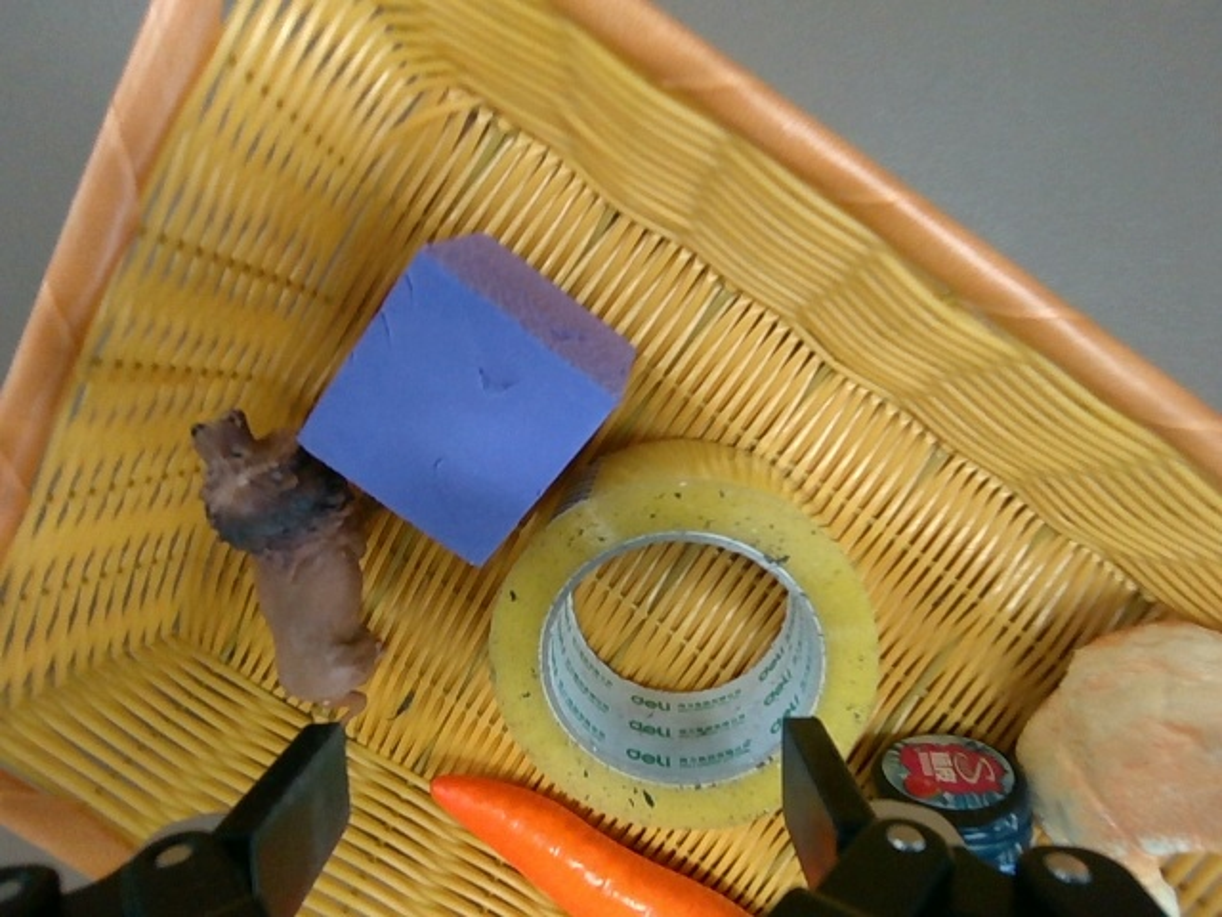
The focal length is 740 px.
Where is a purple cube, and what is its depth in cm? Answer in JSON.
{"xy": [463, 415], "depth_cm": 17.8}
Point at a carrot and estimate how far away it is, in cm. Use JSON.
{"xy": [573, 849], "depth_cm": 26.0}
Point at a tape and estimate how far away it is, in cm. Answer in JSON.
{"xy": [684, 652], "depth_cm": 25.4}
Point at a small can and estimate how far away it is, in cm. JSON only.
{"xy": [949, 780], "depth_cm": 23.2}
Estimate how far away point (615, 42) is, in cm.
15.0
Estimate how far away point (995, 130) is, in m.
0.21
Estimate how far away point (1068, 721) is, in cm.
22.0
